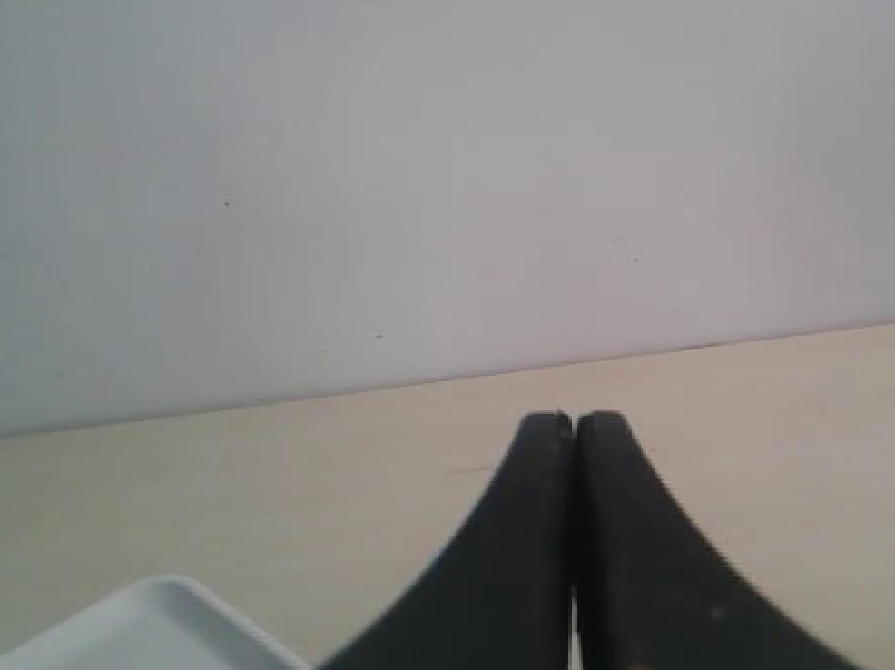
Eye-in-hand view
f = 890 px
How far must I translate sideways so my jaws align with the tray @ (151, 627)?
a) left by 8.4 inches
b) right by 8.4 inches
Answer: a
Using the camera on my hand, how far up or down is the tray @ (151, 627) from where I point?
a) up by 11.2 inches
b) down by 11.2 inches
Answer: b
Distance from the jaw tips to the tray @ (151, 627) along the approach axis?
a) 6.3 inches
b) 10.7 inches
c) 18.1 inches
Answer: b
